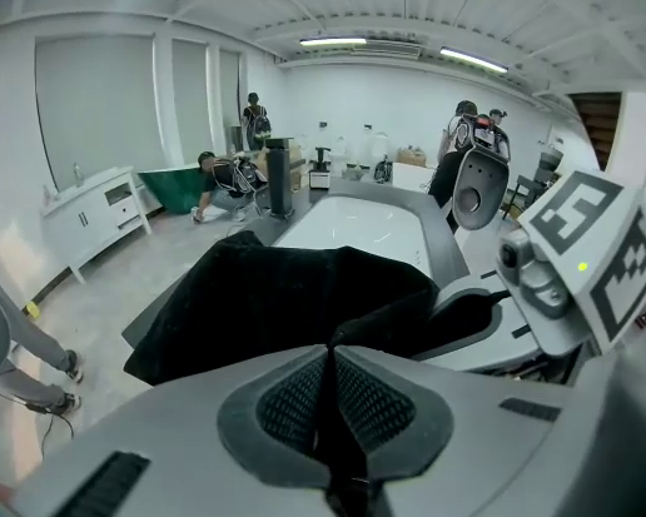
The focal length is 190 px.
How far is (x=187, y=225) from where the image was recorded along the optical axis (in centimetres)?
190.5

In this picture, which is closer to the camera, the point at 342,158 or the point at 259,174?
the point at 259,174

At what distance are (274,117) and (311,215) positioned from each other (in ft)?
15.04

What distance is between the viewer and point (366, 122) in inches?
139.59

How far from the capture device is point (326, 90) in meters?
3.35

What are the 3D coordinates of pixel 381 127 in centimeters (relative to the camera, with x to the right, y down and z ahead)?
(125.7, -286.1, 349.6)

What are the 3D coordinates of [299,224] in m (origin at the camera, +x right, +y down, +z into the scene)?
(-0.055, -0.080, 0.440)

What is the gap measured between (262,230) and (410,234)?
0.35m

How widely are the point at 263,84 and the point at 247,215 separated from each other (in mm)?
3329

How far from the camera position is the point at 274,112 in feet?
11.80

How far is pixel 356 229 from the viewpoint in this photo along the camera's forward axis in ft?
1.51

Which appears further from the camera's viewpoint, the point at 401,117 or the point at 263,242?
the point at 401,117

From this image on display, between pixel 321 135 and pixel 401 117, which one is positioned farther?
pixel 321 135

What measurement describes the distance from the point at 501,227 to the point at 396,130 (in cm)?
282.9

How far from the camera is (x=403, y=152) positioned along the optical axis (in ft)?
10.85

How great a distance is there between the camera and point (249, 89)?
281.4 cm

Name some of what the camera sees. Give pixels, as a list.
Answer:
- black bag (279, 293)

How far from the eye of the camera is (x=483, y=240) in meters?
1.91
